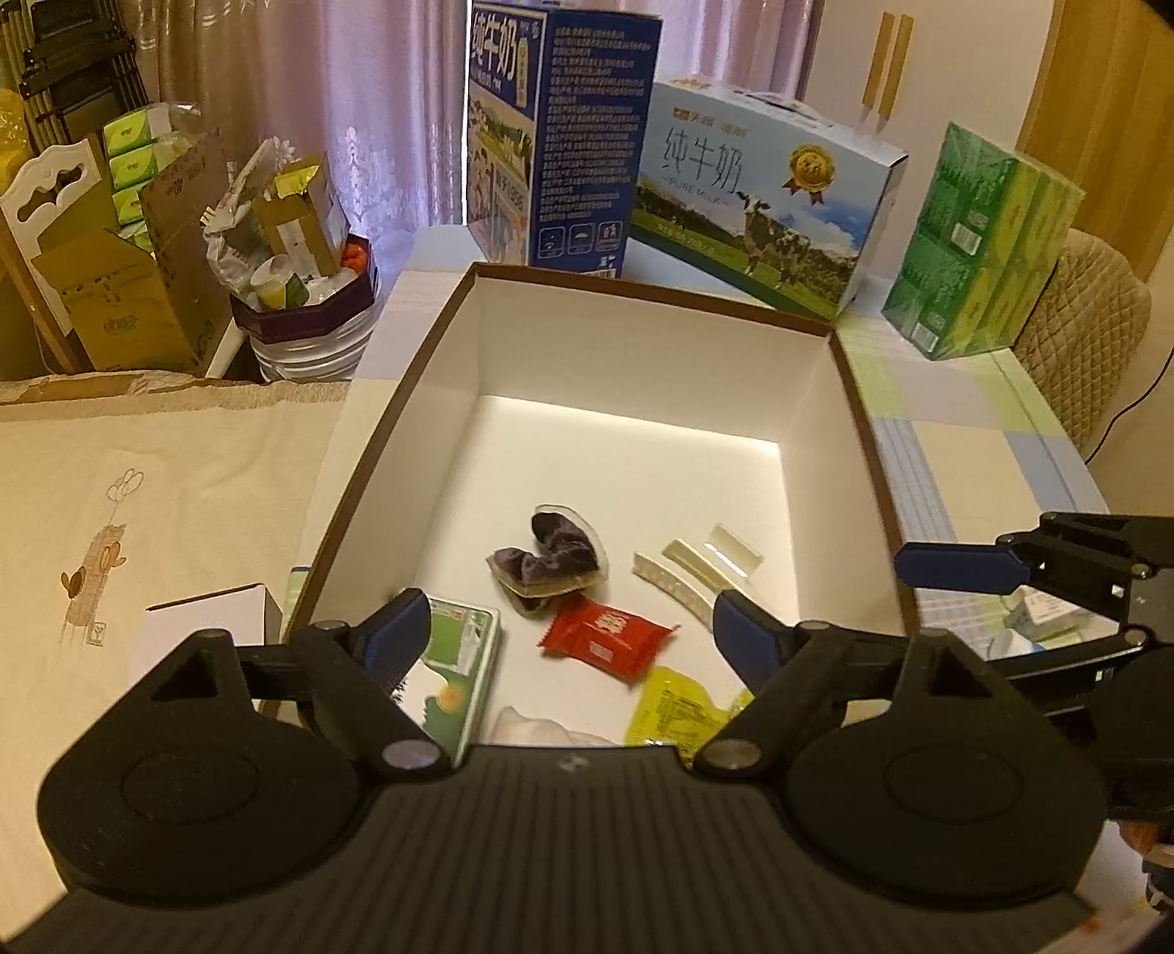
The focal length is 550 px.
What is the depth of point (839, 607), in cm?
26.8
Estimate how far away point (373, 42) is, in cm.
100.1
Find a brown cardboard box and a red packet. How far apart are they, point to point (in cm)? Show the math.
Brown cardboard box: pixel (303, 227), depth: about 80.8 cm
Red packet: pixel (621, 643), depth: about 27.4 cm
Difference across the image: about 70.9 cm
Depth difference = 80.8 - 27.4 = 53.4 cm
Total distance = sqrt(difference across the image^2 + depth difference^2) = sqrt(70.9^2 + 53.4^2) = 88.8 cm
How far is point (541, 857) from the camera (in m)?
0.044
